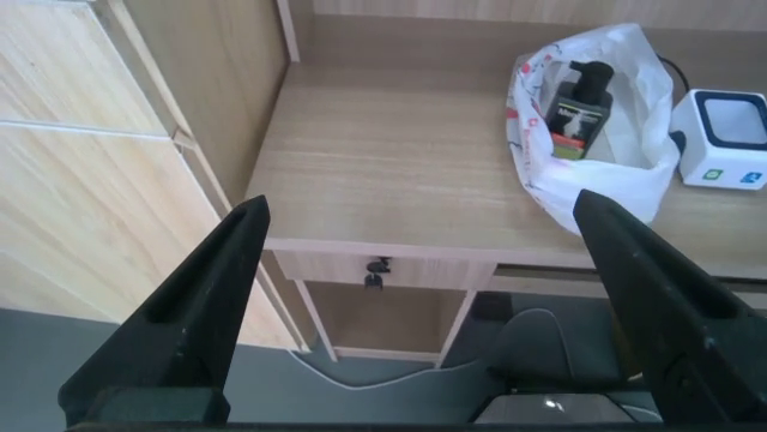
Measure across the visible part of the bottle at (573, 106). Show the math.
Actual size ≈ 6.5 cm
Endpoints: (553, 97), (606, 122)
Apparent size = √((606 - 553)² + (122 - 97)²) = 59 px
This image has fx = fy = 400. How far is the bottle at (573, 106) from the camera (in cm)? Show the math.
Depth = focal length × actual size / apparent size = 400 × 6.5 / 59 = 44.1 cm
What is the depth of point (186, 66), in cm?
38.5
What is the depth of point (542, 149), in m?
0.430
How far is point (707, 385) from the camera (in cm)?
7.7
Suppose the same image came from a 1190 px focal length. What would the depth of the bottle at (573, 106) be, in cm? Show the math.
Depth = focal length × actual size / apparent size = 1190 × 6.5 / 59 = 131.1 cm
